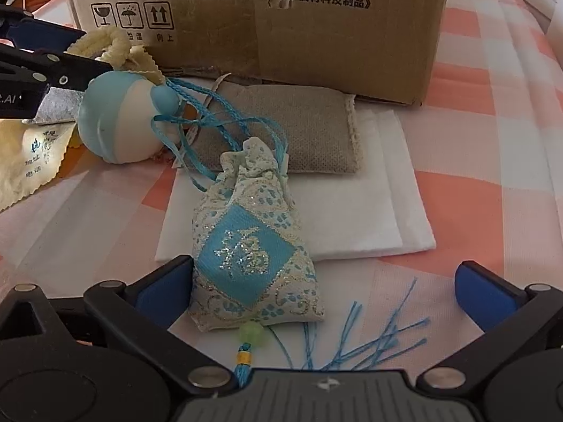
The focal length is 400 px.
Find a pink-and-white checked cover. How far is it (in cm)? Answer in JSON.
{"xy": [502, 220], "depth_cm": 17.3}
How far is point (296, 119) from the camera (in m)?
0.198
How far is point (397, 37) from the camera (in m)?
0.195
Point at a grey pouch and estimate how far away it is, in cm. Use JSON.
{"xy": [288, 125], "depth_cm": 19.4}
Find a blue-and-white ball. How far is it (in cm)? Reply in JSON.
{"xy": [120, 124], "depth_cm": 16.6}
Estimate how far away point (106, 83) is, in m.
0.170
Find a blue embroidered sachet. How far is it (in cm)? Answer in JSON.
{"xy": [251, 258], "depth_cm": 13.4}
